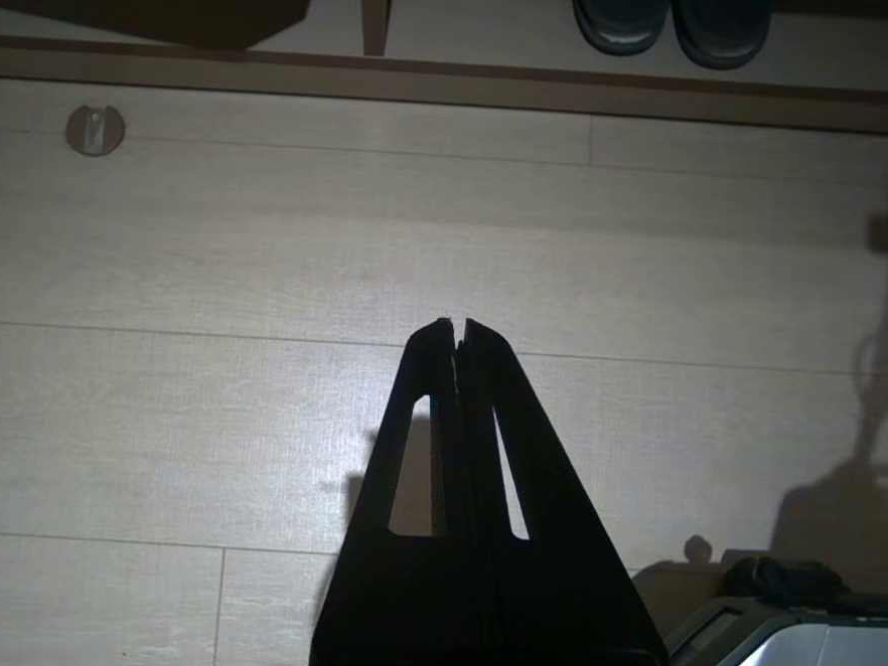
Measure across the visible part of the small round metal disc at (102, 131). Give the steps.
Physical span ≈ 5.8 cm
Edges: (66, 131), (124, 131)
Apparent span = 124 - 66 = 58 px
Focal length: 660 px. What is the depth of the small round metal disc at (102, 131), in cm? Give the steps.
Distance = focal length × physical span / apparent span = 660 × 5.8 / 58 = 66.0 cm
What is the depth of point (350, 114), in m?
0.66
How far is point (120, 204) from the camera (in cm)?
64.2
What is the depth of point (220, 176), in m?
0.65
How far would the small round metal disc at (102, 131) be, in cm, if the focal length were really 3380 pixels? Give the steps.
Distance = focal length × physical span / apparent span = 3380 × 5.8 / 58 = 338.0 cm
